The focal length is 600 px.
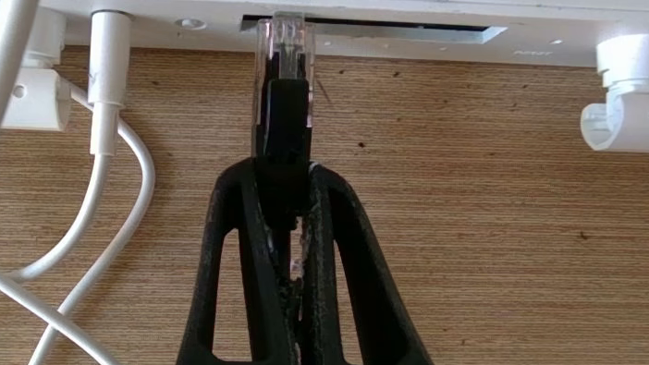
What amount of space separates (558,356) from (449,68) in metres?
0.085

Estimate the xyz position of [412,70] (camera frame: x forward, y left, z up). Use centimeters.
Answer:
(17.2, -2.4, 3.1)

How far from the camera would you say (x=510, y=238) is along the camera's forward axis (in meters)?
0.175

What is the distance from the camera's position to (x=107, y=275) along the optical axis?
0.498 ft

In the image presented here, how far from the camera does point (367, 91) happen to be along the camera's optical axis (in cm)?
17.0

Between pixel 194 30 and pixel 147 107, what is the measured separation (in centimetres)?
2.8

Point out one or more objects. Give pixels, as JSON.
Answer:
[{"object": "ethernet cable", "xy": [282, 117]}]

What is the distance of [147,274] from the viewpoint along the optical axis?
0.154 m

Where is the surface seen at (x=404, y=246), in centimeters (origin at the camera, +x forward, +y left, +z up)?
(16.9, -2.1, -1.8)

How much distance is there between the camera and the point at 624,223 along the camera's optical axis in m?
0.181

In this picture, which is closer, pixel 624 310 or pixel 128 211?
pixel 128 211

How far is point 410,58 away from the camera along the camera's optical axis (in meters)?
0.172

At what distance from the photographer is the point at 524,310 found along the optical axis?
6.84 inches

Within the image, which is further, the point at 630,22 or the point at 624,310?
the point at 624,310

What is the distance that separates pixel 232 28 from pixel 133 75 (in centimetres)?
3.4

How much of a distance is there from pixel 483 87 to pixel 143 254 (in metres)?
0.104

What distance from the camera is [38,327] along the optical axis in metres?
0.147
